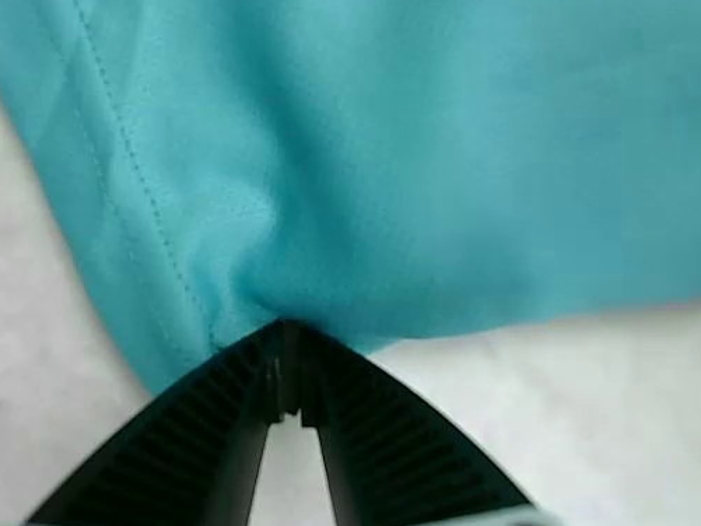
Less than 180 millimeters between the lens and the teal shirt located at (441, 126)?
Yes.

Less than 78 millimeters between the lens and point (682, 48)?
No.

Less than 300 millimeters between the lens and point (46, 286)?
Yes.

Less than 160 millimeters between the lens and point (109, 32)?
Yes.

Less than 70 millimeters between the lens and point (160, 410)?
No.

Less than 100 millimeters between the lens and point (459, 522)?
Yes.

